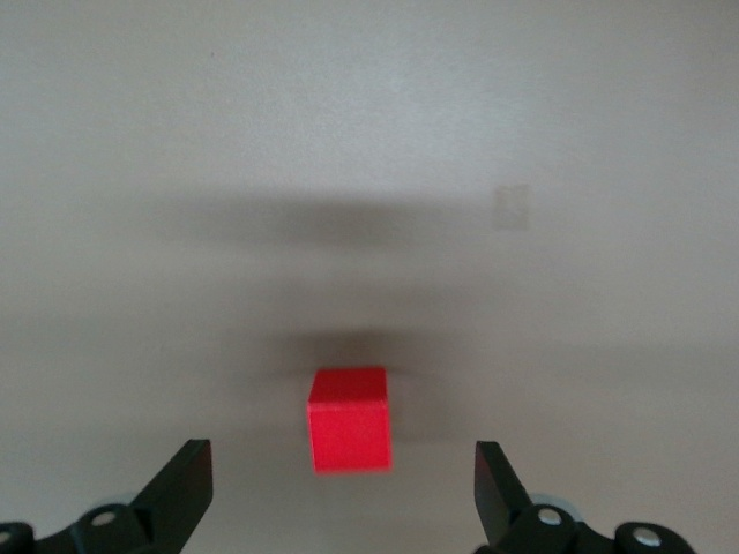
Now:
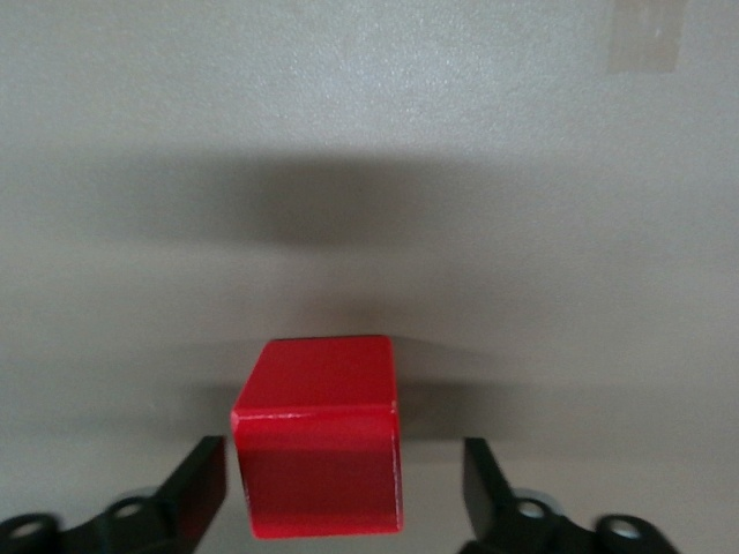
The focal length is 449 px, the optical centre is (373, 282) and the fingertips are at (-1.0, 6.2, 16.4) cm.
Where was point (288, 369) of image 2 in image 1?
[331, 382]
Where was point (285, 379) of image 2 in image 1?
[330, 387]
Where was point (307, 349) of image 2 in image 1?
[340, 370]
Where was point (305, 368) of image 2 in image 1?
[340, 381]
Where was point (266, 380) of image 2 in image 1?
[321, 388]
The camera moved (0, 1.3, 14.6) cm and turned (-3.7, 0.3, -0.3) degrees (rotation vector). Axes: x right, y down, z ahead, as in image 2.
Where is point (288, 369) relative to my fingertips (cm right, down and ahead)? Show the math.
In image 1: (331, 382)
Lens distortion: small
Corrected for the turn = (331, 382) rotated by (3.7, -0.3, 0.3) degrees = (329, 352)
Shift in x = 329 − 288 = 41 px
Pixels from centre = 329 − 373 = -44 px
Depth = (focal length × move right − pixels from centre × move ahead) ÷ shift = (449 × 0 − (-44) × 14.6) ÷ 41 = (0 − (-642.4)) ÷ 41 = 642.4 ÷ 41 = 15.7 cm
Right of the camera = (x − centre x) × depth ÷ focal length = (288 − 373) × 15.7 ÷ 449 = -3.0 cm
Down from the camera = (y − centre y) × depth ÷ focal length = (369 − 282) × 15.7 ÷ 449 = 3.0 cm
Offset = (right, down, depth) − fingertips = (-3.0, 3.0, 15.7) − (-1.0, 6.2, 16.4) = (-2.0, -3.2, -0.7) cm
Between the fingers? no
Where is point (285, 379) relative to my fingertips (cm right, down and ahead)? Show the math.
In image 1: (330, 387)
Lens distortion: small
Corrected for the turn = (330, 387) rotated by (3.7, -0.3, 0.3) degrees = (328, 357)
Shift in x = 328 − 285 = 43 px
Pixels from centre = 328 − 373 = -45 px
Depth = (focal length × move right − pixels from centre × move ahead) ÷ shift = (449 × 0 − (-45) × 14.6) ÷ 43 = (0 − (-657)) ÷ 43 = 657 ÷ 43 = 15.3 cm
Right of the camera = (x − centre x) × depth ÷ focal length = (285 − 373) × 15.3 ÷ 449 = -3.0 cm
Down from the camera = (y − centre y) × depth ÷ focal length = (379 − 282) × 15.3 ÷ 449 = 3.3 cm
Offset = (right, down, depth) − fingertips = (-3.0, 3.3, 15.3) − (-1.0, 6.2, 16.4) = (-2.0, -2.9, -1.1) cm
Between the fingers? no
